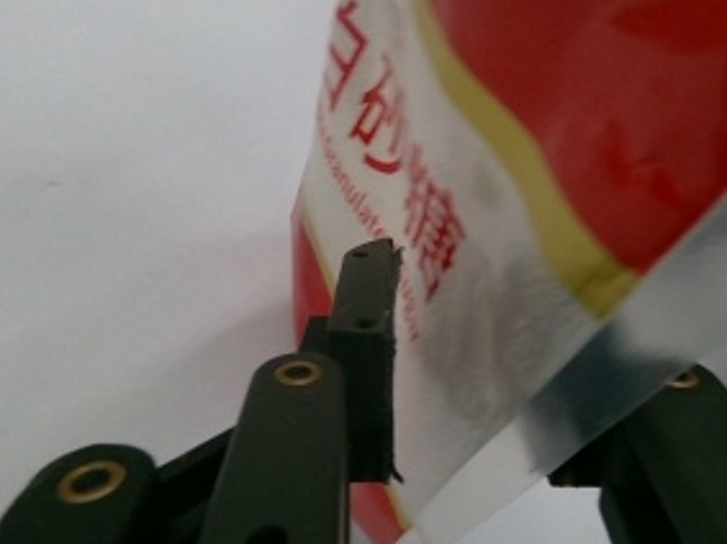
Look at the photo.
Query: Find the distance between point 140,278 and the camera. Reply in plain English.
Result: Relative to the camera, point 140,278 sits at a depth of 19.0 centimeters.
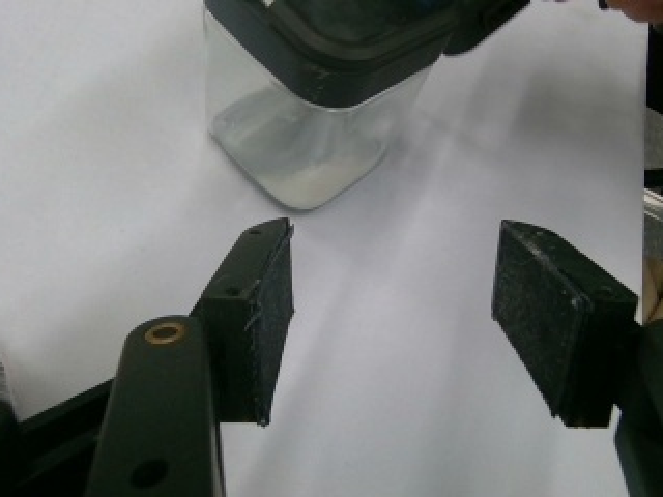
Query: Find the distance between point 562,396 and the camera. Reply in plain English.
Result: Relative to the camera, point 562,396 sits at a depth of 7.8 centimeters.
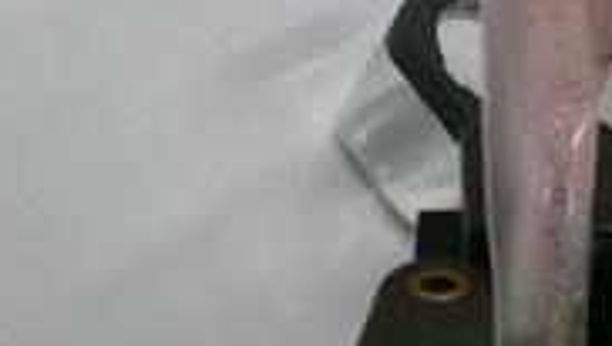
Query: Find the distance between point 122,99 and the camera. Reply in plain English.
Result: Relative to the camera, point 122,99 sits at a depth of 32.1 centimeters.
